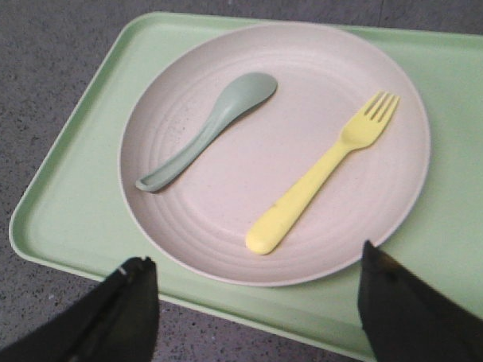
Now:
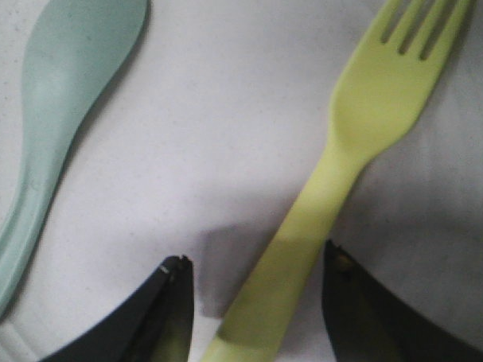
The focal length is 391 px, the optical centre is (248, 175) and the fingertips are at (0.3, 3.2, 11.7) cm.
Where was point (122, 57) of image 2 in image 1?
[260, 100]
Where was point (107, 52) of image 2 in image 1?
[255, 97]
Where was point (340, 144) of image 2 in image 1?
[342, 141]
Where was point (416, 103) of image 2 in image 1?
[374, 135]
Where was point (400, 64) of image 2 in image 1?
[370, 122]
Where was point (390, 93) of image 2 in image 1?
[365, 130]
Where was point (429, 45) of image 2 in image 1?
[381, 118]
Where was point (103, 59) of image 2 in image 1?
[252, 99]
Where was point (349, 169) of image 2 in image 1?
[344, 150]
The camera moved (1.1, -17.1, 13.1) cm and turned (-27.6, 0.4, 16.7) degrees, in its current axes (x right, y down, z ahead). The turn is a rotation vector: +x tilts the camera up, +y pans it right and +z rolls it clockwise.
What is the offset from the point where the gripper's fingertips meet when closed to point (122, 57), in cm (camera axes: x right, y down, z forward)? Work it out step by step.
Match in image 1: (260, 100)
Lens distortion: small
Corrected for the turn = (260, 100) rotated by (27.6, -0.4, -16.7) degrees = (200, -132)
Disparity in y = -132 − 57 = -189 px
Pixels from centre = -132 − 175 = -307 px
Depth = (focal length × move down − pixels from centre × move ahead) / disparity = (391 × (-17.1) − (-307) × 13.1) / (-189) = (-6686.1 − (-4021.7)) / (-189) = -2664.4 / (-189) = 14.1 cm
Right of the camera = (x − centre x) × depth / focal length = (122 − 248) × 14.1 / 391 = -4.5 cm
Down from the camera = (y − centre y) × depth / focal length = (57 − 175) × 14.1 / 391 = -4.3 cm
Offset = (right, down, depth) − fingertips = (-4.5, -4.3, 14.1) − (0.3, 3.2, 11.7) = (-4.8, -7.5, 2.4) cm
Would the fingertips close on that exact spot? no
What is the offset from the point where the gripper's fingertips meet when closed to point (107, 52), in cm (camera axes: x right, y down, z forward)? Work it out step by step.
Match in image 1: (255, 97)
Lens distortion: small
Corrected for the turn = (255, 97) rotated by (27.6, -0.4, -16.7) degrees = (193, -135)
Disparity in y = -135 − 52 = -187 px
Pixels from centre = -135 − 175 = -310 px
Depth = (focal length × move down − pixels from centre × move ahead) / disparity = (391 × (-17.1) − (-310) × 13.1) / (-187) = (-6686.1 − (-4061)) / (-187) = -2625.1 / (-187) = 14.0 cm
Right of the camera = (x − centre x) × depth / focal length = (107 − 248) × 14.0 / 391 = -5.0 cm
Down from the camera = (y − centre y) × depth / focal length = (52 − 175) × 14.0 / 391 = -4.4 cm
Offset = (right, down, depth) − fingertips = (-5.0, -4.4, 14.0) − (0.3, 3.2, 11.7) = (-5.3, -7.6, 2.3) cm
Would the fingertips close on that exact spot? no
